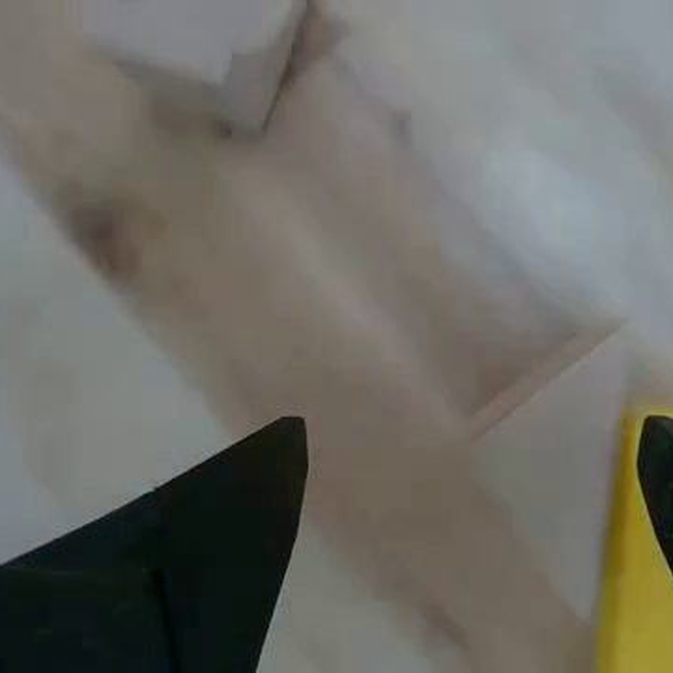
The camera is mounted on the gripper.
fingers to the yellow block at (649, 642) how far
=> 61 mm.
